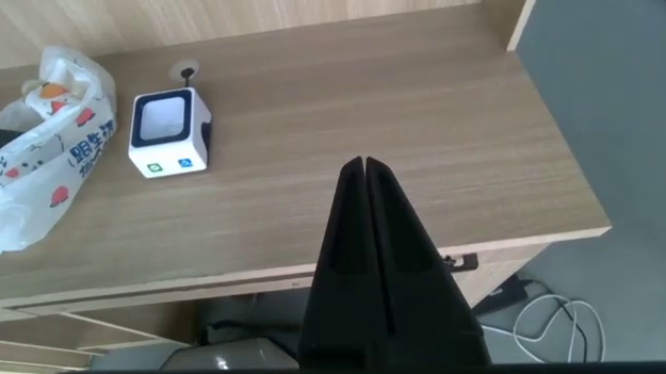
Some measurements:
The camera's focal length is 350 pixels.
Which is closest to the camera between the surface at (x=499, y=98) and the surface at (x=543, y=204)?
the surface at (x=543, y=204)

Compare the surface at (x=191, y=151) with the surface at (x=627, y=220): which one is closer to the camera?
the surface at (x=191, y=151)

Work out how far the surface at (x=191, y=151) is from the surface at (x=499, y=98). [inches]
18.2 inches

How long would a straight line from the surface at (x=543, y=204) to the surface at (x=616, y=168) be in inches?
43.4 inches

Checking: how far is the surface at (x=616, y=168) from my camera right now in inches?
49.2 inches

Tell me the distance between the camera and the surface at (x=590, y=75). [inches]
57.1 inches

